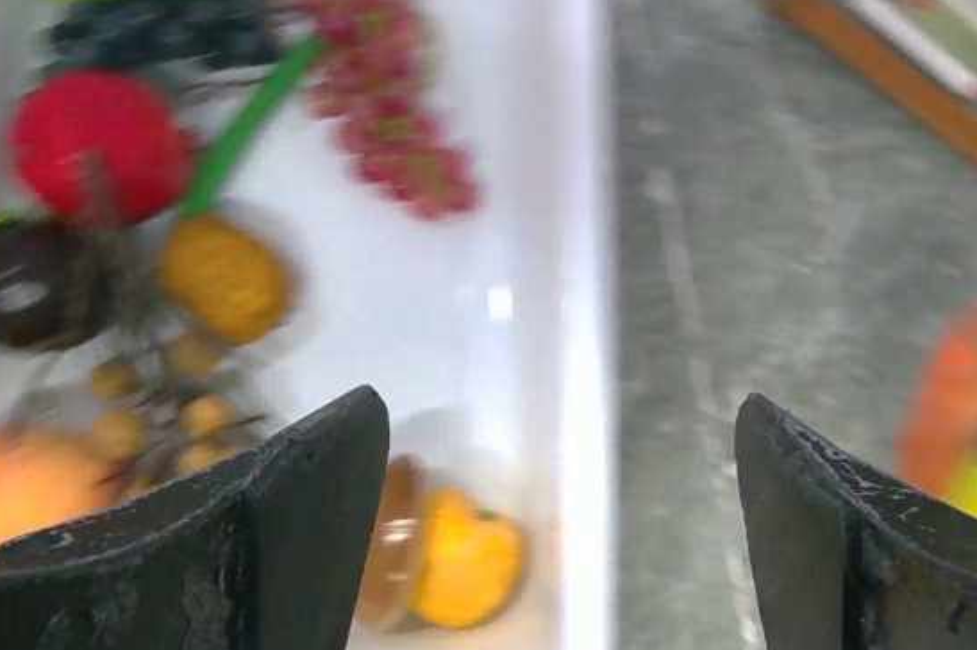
sideways alignment to the red fruit at (90,118):
223 millimeters left.
jaw tips to the dark round fruit at (33,275) forward along the gripper's axis:
147 millimeters.
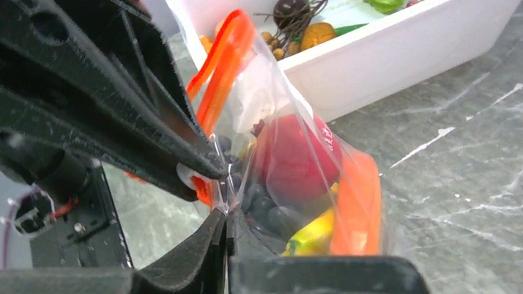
sideways alignment to the red round fruit at (295,165):
38 millimeters right.
jaw tips to the red round fruit at (295,165) forward along the gripper's axis:
41 millimeters.
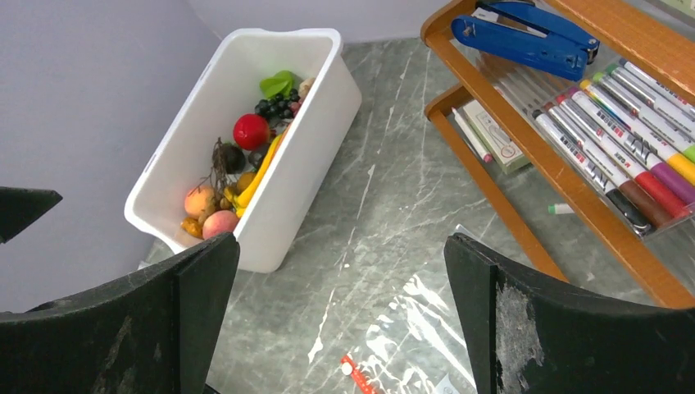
sideways alignment to the wooden rack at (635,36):
161 millimeters right.
jaw tips to the wooden rack forward along the gripper's axis:
112 millimeters.
